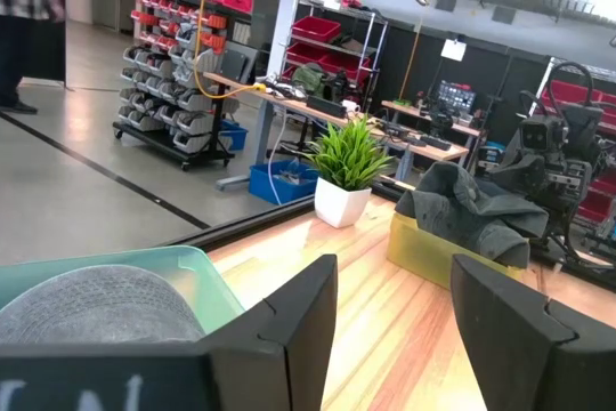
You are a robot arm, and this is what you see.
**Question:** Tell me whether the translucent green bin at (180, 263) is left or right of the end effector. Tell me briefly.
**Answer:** The answer is left.

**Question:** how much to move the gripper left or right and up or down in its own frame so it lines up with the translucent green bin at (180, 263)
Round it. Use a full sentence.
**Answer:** It's 16 cm to the left and 9 cm down in the gripper's frame.

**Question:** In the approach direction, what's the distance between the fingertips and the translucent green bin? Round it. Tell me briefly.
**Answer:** That'd be 18 cm.

